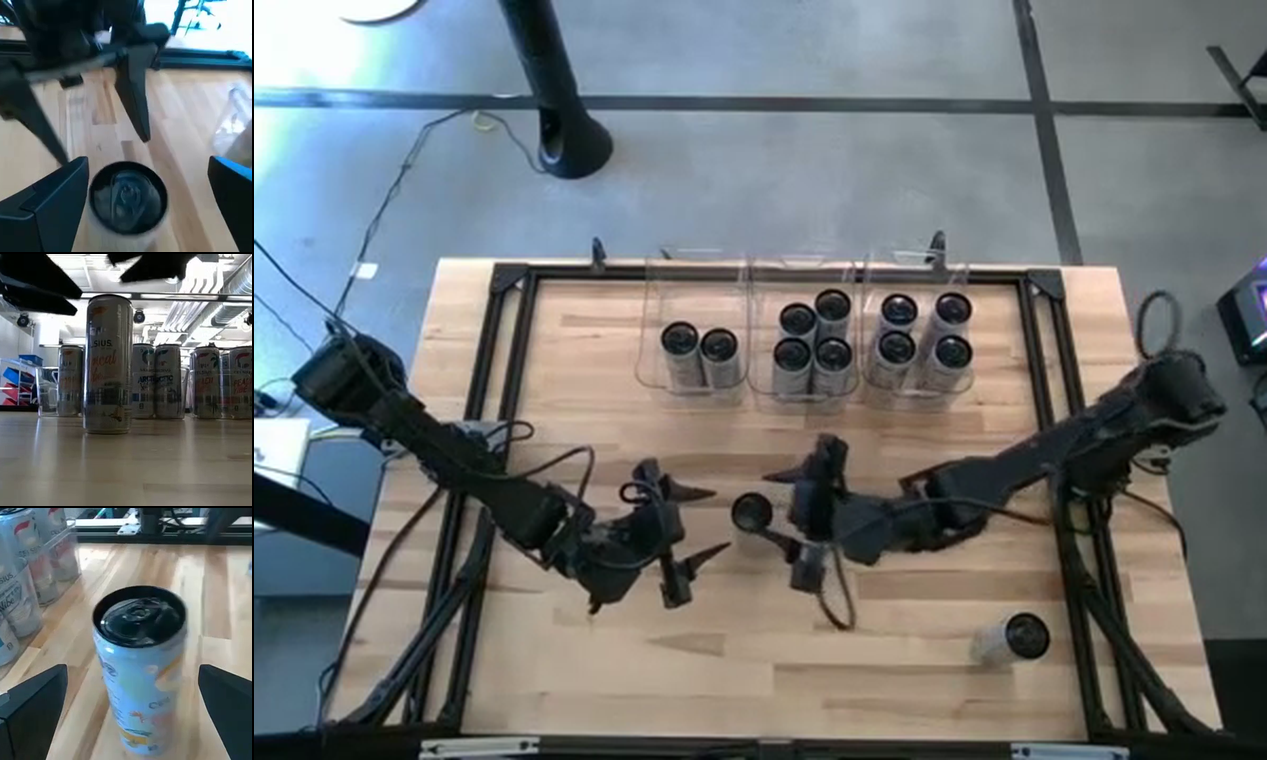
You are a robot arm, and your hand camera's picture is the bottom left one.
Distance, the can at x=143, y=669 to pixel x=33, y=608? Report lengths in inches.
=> 10.8 inches or so.
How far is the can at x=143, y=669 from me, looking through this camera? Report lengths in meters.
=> Roughly 0.115 meters.
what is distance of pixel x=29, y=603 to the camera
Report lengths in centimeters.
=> Around 32.6 centimeters.
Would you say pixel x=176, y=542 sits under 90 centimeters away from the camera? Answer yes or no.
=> yes
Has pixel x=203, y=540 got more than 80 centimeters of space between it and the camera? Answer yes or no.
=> no
